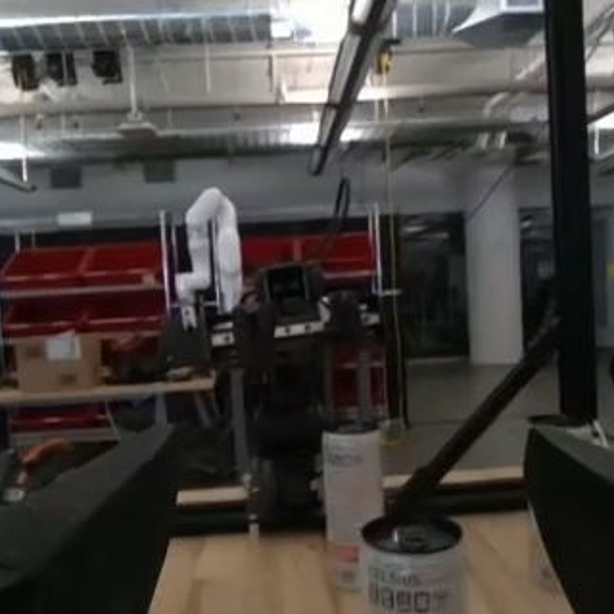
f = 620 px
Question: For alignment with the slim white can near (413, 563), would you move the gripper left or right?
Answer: right

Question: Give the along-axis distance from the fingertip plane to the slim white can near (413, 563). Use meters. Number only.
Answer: 0.160

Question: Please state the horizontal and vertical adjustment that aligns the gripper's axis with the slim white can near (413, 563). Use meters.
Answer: right: 0.041 and down: 0.150

